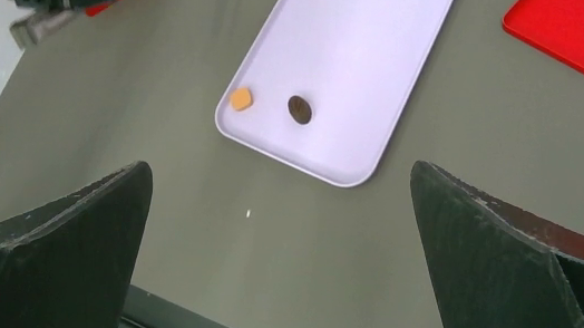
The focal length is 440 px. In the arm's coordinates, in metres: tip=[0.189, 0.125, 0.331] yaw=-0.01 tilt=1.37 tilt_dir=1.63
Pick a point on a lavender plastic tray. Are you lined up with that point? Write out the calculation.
Lavender plastic tray: pixel (343, 41)
Going straight down, the gripper lands at: (399, 279)
Offset right in the image: about -0.035 m
Offset up in the image: about 0.280 m
Image right, in the arm's axes = (cos(yaw), sin(yaw)) = (cos(-0.01), sin(-0.01)) = (1.000, -0.010)
Image up, in the arm's axes = (-sin(yaw), cos(yaw)) = (0.010, 1.000)
Move = offset right * image right + offset up * image up = -0.035 * (1.000, -0.010) + 0.280 * (0.010, 1.000) = (-0.032, 0.280) m
New position = tip + move = (0.189, 0.125) + (-0.032, 0.280) = (0.157, 0.405) m
Distance to move = sqrt((-0.032)^2 + 0.280^2) = 0.282 m
Lined up (within 0.02 m)? 0.282 >= 0.02, so no
